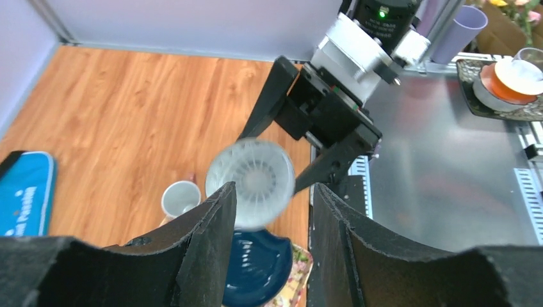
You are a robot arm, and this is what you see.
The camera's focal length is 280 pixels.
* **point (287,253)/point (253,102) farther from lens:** point (253,102)
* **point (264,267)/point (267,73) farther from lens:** point (267,73)
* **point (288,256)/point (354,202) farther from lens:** point (354,202)
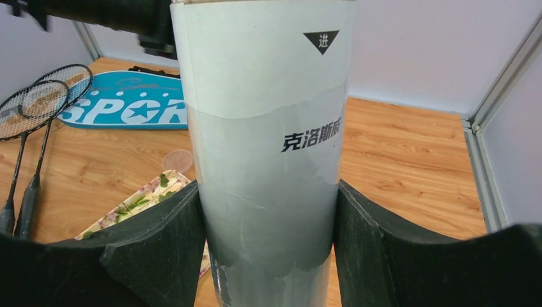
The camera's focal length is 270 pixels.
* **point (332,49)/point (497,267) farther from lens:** point (332,49)
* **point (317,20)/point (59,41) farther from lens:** point (59,41)
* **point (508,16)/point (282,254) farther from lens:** point (508,16)
